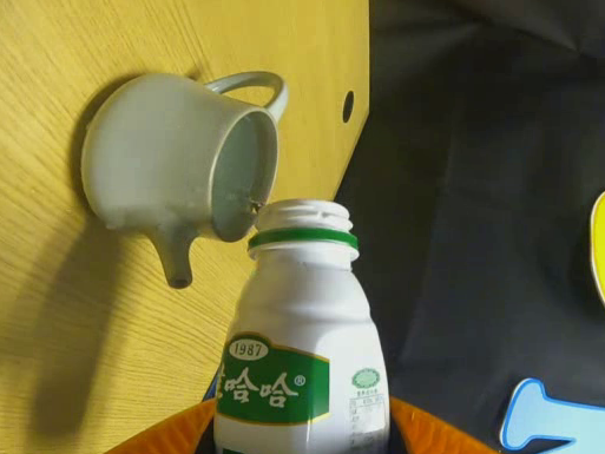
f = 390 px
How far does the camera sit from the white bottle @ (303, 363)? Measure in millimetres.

95

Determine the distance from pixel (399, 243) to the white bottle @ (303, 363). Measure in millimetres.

465

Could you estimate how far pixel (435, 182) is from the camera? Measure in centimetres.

57.2

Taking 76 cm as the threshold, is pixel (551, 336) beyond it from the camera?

No.

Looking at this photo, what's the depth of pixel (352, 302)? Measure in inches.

4.4

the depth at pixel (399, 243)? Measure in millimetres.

538

